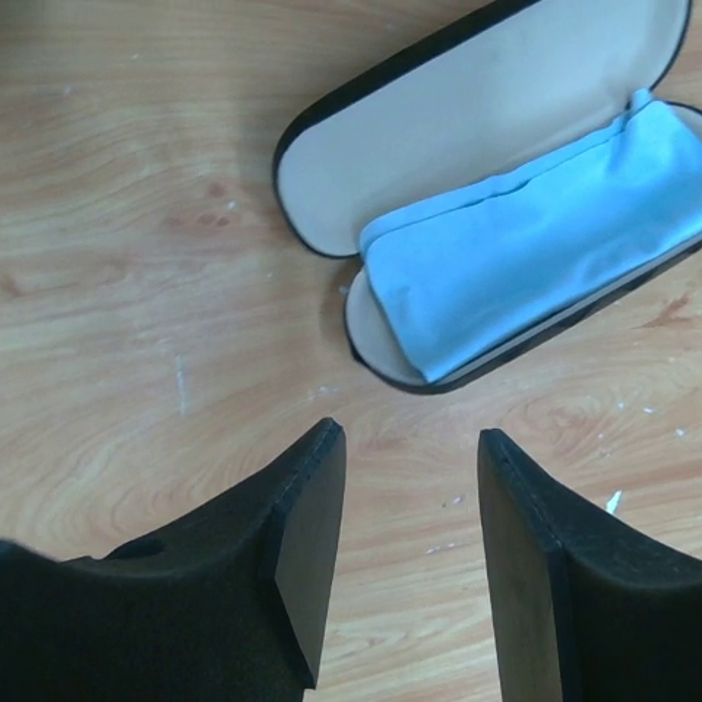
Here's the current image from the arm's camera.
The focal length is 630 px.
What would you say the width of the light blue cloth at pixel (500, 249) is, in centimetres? Close to 5.3 centimetres.
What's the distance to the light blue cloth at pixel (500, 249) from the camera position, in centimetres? It's 23.7 centimetres away.
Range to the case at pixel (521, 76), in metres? Depth: 0.236 metres.
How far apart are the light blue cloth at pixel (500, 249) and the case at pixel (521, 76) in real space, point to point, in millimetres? They're about 65 millimetres apart.
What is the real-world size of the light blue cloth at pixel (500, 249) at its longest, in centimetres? Around 13.4 centimetres, longest side.
